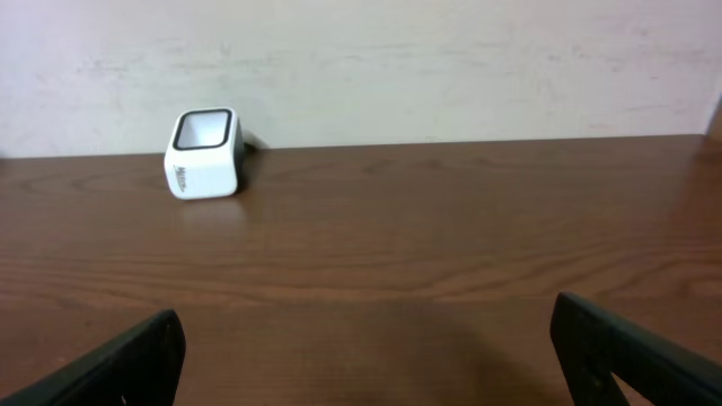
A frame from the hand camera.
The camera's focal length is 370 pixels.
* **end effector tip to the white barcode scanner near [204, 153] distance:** 0.423 m
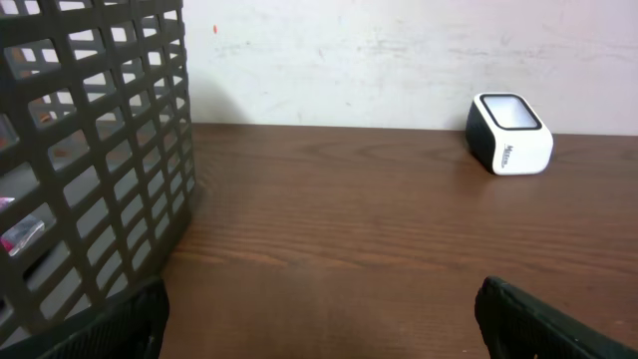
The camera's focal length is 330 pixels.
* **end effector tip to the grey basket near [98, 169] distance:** 0.166 m
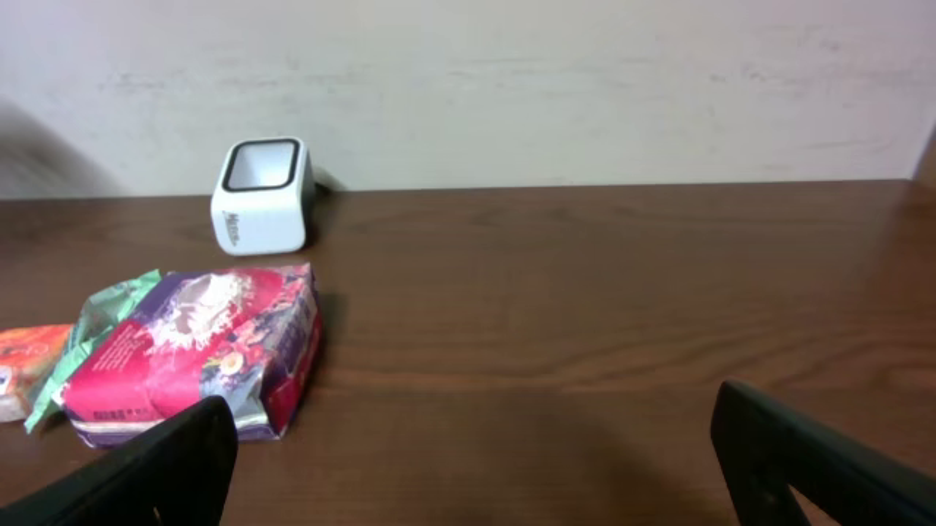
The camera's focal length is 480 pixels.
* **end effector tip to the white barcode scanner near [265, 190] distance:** 0.429 m
